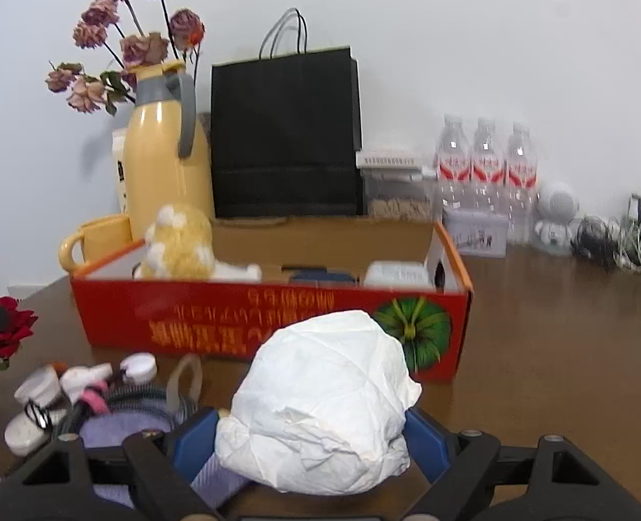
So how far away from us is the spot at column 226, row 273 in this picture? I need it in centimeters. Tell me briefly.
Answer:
From the viewpoint of this photo, the spot at column 226, row 273 is 30 cm away.
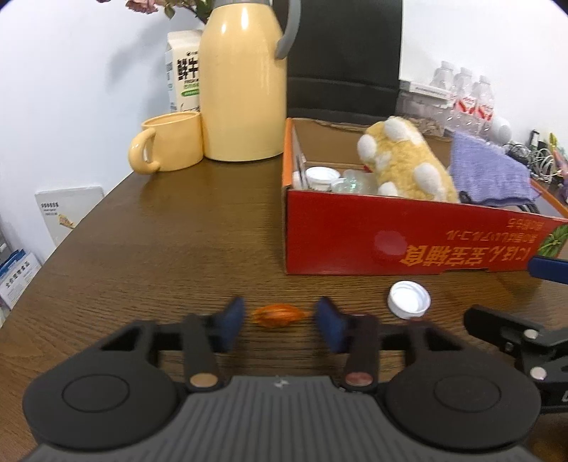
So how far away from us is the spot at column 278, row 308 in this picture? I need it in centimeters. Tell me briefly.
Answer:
From the viewpoint of this photo, the spot at column 278, row 308 is 16 cm away.
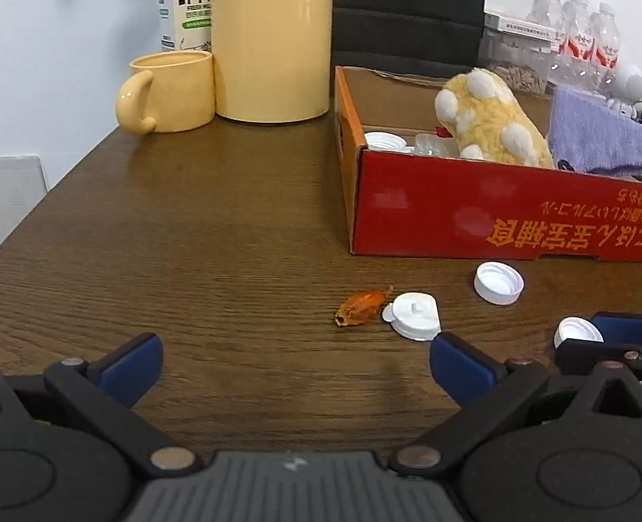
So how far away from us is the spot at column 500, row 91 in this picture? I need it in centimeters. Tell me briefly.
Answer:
From the viewpoint of this photo, the spot at column 500, row 91 is 24 cm away.
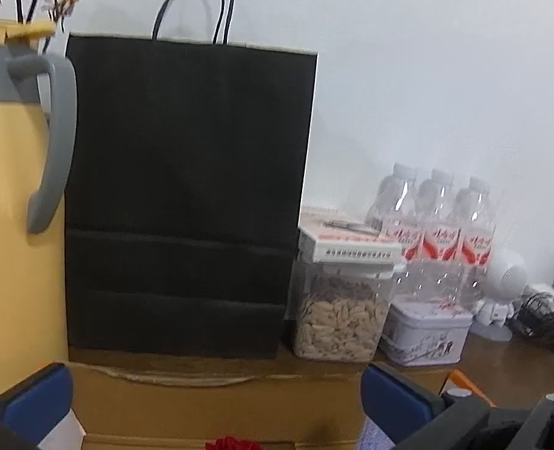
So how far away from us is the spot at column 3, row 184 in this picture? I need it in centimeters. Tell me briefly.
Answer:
From the viewpoint of this photo, the spot at column 3, row 184 is 27 cm away.
